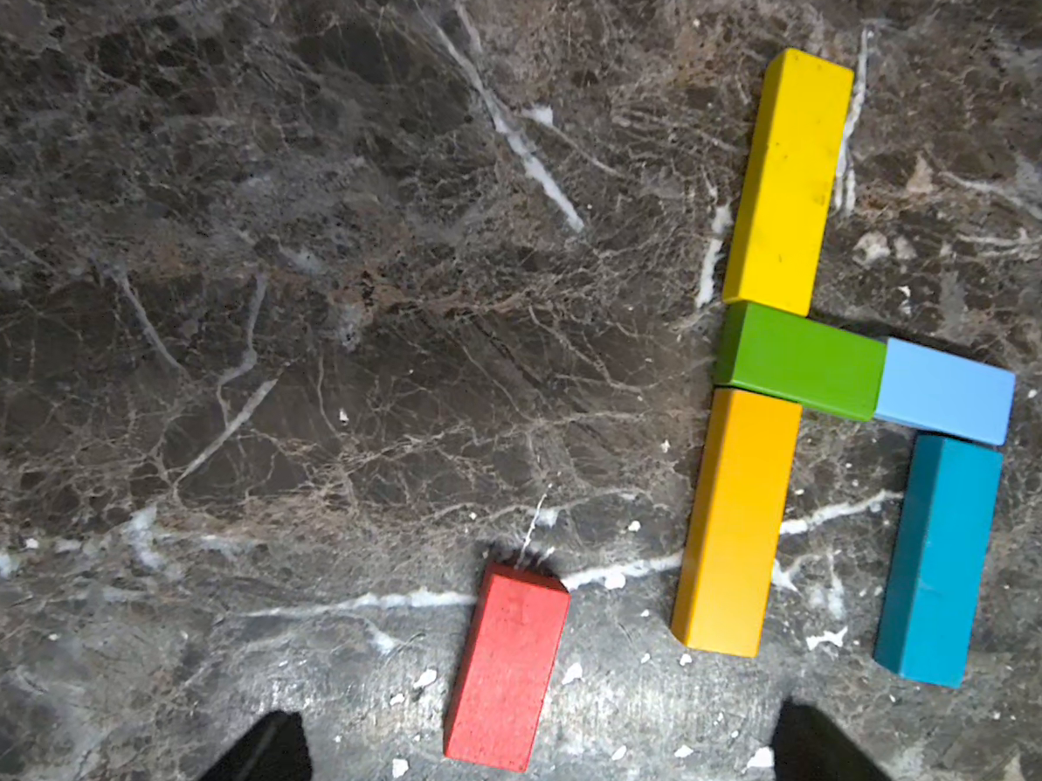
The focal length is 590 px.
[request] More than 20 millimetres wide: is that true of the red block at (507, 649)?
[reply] Yes.
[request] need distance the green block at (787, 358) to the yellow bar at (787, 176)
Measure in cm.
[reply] 6.4 centimetres.
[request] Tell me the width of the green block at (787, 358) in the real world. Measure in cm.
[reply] 2.9 centimetres.
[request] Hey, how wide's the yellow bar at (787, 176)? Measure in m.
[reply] 0.033 metres.
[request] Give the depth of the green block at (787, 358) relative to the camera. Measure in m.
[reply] 0.220 metres.
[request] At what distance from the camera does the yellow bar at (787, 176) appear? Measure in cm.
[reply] 22.0 centimetres.
